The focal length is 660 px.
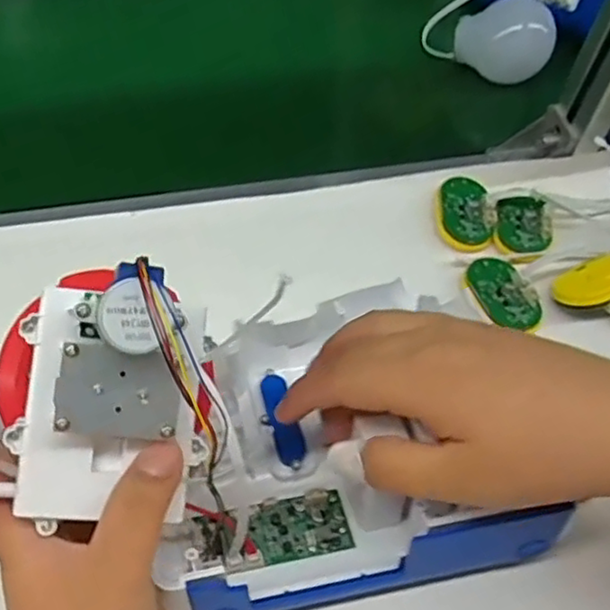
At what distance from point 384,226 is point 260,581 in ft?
0.764

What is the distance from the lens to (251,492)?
313mm

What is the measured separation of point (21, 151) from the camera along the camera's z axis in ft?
3.108

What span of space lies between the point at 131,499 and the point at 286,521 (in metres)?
0.110

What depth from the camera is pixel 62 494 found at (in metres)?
0.221

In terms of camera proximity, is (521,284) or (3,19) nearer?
(521,284)

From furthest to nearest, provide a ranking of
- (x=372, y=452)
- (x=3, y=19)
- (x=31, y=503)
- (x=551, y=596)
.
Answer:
(x=3, y=19) > (x=551, y=596) > (x=372, y=452) > (x=31, y=503)

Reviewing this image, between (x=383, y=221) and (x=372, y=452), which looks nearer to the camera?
(x=372, y=452)

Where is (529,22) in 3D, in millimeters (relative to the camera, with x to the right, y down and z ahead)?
(162, -206, 500)

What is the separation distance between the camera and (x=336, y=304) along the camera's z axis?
0.356 meters

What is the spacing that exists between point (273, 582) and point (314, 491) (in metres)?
0.048

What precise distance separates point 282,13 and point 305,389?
0.820m

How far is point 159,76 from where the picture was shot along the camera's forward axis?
99.1 centimetres

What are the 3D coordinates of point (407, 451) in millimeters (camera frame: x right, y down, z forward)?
(37, 54, 245)

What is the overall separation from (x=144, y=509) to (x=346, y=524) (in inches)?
4.80

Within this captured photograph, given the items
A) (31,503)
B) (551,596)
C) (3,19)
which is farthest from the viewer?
(3,19)

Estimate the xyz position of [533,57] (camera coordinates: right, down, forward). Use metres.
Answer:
(0.171, -0.187, 0.516)

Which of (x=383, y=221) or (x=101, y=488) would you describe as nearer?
(x=101, y=488)

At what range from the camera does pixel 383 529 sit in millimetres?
307

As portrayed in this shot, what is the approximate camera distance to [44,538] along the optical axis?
0.731 ft

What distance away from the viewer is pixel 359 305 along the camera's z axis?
0.357m

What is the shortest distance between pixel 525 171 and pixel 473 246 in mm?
72

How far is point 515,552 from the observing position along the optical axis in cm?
29.1
